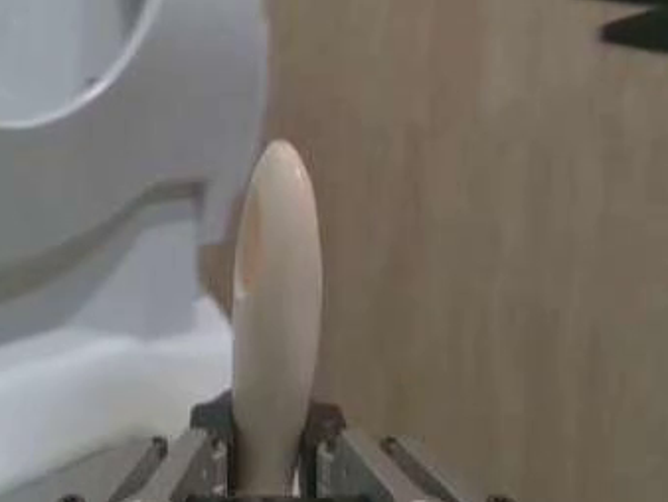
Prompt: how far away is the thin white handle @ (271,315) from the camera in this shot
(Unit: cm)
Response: 17.0 cm

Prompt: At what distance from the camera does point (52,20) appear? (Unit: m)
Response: 0.386 m

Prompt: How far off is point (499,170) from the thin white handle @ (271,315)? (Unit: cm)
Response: 56.7 cm

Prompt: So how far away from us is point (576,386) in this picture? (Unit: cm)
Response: 68.9 cm

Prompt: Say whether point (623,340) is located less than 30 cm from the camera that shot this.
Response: no

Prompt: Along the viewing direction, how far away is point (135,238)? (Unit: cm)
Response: 42.4 cm

